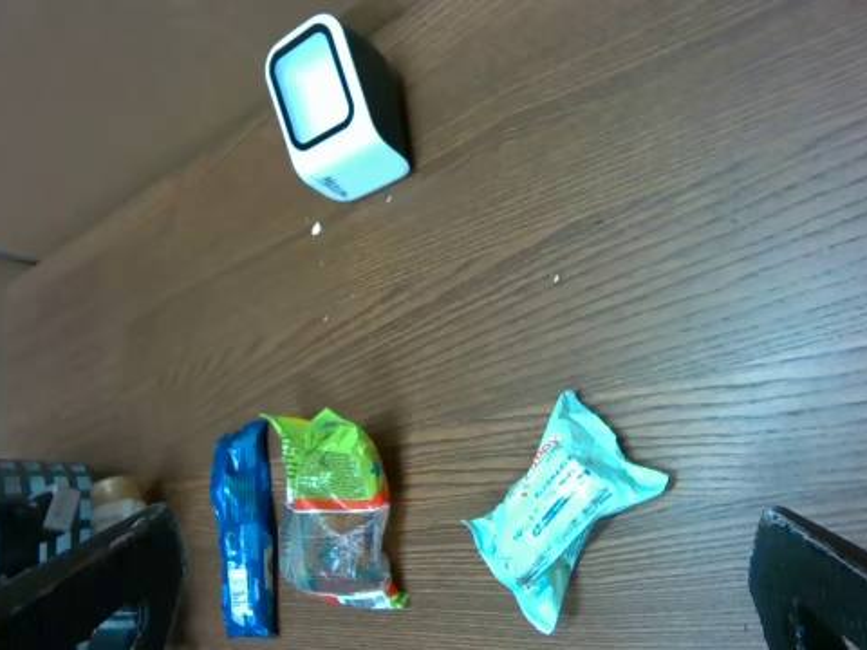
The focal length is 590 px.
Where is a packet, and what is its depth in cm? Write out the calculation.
Pixel: (584, 484)
Edges: (501, 582), (614, 439)
Span in pixels = √((614 - 501)² + (582 - 439)²) = 182 px
Actual span ≈ 11.2 cm
Depth = focal length · actual span / span in pixels = 590 · 11.2 / 182 = 36.3 cm
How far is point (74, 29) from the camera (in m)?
0.519
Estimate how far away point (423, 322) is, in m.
0.470
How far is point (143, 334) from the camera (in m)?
0.707
